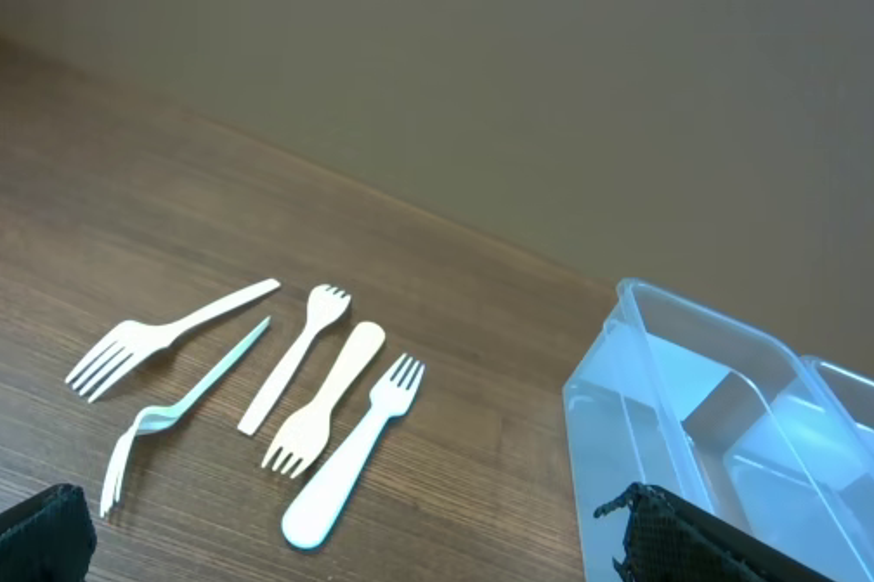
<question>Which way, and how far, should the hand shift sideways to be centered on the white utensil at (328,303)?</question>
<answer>2.4 cm left</answer>
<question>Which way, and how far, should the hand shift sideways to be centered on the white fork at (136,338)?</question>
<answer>12.6 cm left</answer>
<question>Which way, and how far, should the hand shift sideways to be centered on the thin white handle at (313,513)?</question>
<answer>2.4 cm left</answer>
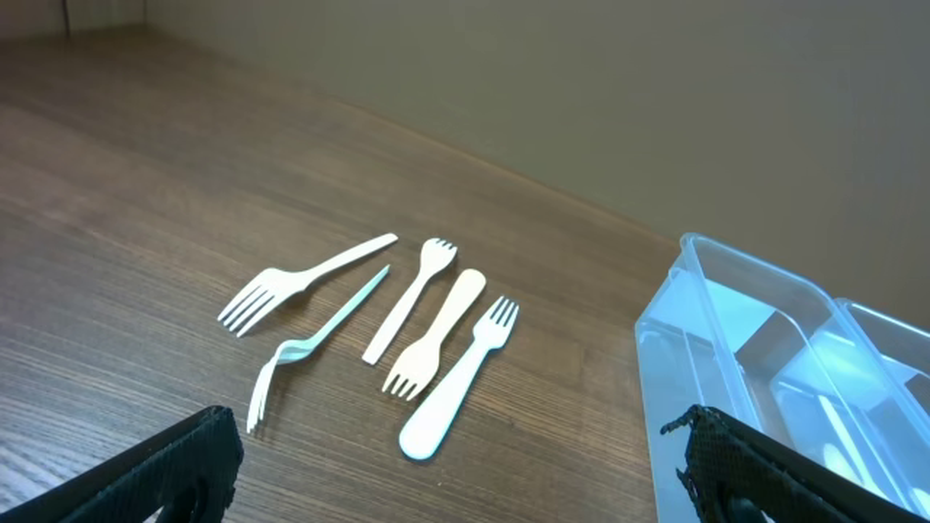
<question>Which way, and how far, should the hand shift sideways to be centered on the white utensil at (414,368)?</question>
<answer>3.3 cm left</answer>
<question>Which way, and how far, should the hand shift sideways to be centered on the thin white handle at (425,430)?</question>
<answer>2.4 cm left</answer>
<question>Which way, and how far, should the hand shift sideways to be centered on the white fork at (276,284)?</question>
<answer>12.6 cm left</answer>
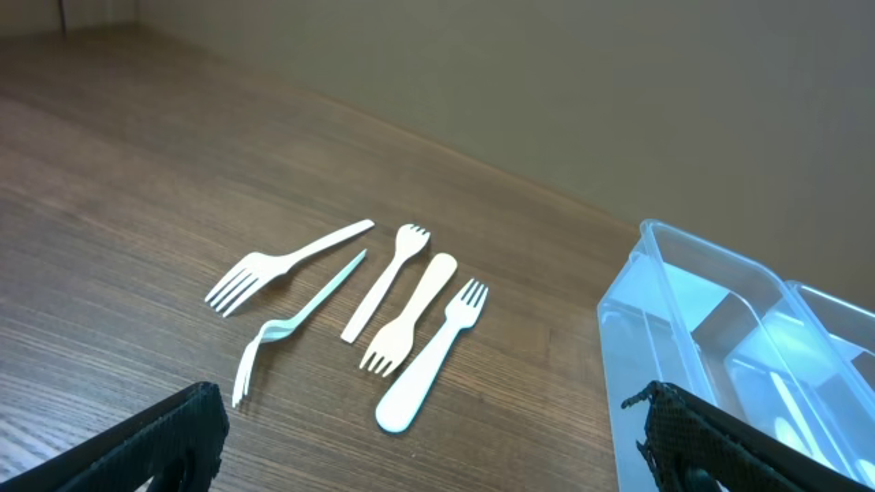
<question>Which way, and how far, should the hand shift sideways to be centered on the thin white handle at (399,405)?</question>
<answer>2.4 cm left</answer>
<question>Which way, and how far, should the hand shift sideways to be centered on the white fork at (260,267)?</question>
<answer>12.6 cm left</answer>
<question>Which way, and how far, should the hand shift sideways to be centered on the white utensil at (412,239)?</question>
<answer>2.4 cm left</answer>
